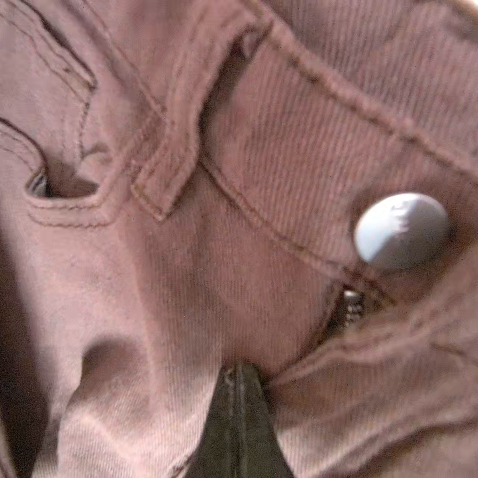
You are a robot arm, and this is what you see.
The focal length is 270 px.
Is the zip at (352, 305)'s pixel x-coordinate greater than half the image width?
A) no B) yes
B
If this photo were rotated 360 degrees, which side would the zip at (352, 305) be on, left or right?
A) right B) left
A
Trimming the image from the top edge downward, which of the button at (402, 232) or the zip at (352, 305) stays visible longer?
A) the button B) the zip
B
